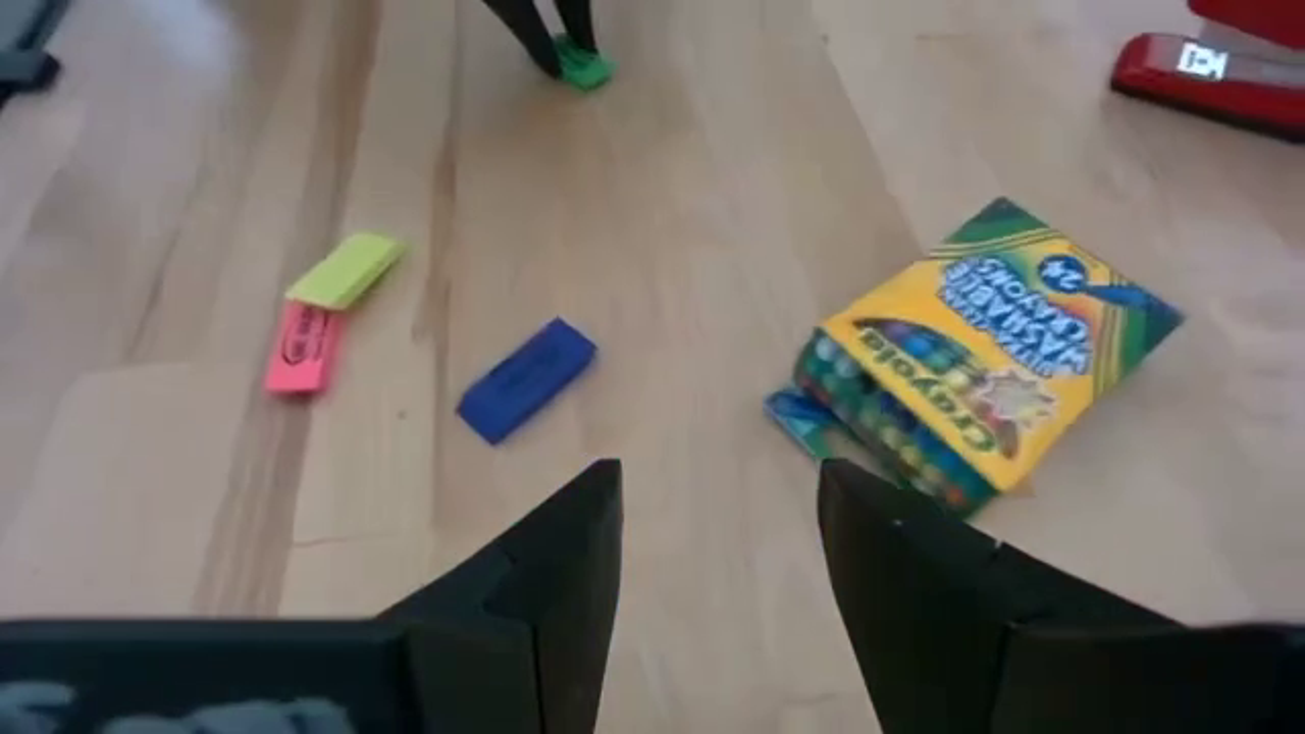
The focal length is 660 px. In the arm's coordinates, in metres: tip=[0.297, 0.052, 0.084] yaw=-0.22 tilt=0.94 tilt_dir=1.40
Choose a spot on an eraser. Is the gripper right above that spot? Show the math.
Eraser: at (510, 394)
Spot straight below the gripper: (714, 617)
Offset right in the picture ≈ -0.067 m
Offset up in the picture ≈ 0.073 m
Picture right, in the arm's axes = (cos(yaw), sin(yaw)) = (cos(-0.22), sin(-0.22)) = (0.976, -0.218)
Picture up, in the arm's axes = (-sin(yaw), cos(yaw)) = (0.218, 0.976)
Move = offset right × picture right + offset up × picture up = -0.067 × (0.976, -0.218) + 0.073 × (0.218, 0.976) = (-0.049, 0.086) m
Goal = tip + move = (0.297, 0.052) + (-0.049, 0.086) = (0.248, 0.138) m
Distance to move = √((-0.049)² + 0.086²) = 0.099 m
Lined up (within 0.02 m)? 0.099 ≥ 0.02, so no
